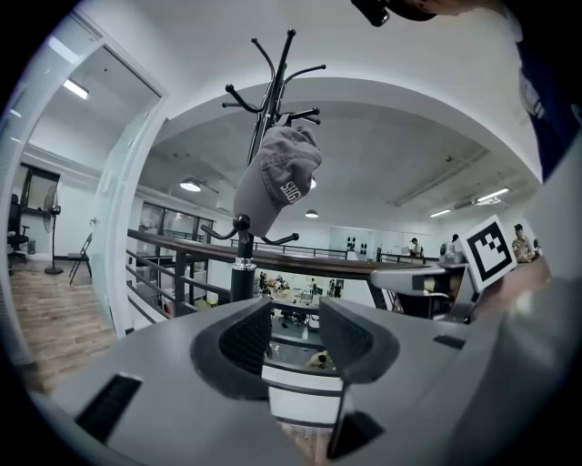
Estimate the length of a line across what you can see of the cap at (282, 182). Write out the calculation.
Actual size ≈ 11.6 cm
Edges: (249, 165), (306, 194)
Apparent size = √((306 - 249)² + (194 - 165)²) = 64 px
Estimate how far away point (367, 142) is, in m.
2.456
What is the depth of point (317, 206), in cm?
561.2
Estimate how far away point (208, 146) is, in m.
2.689
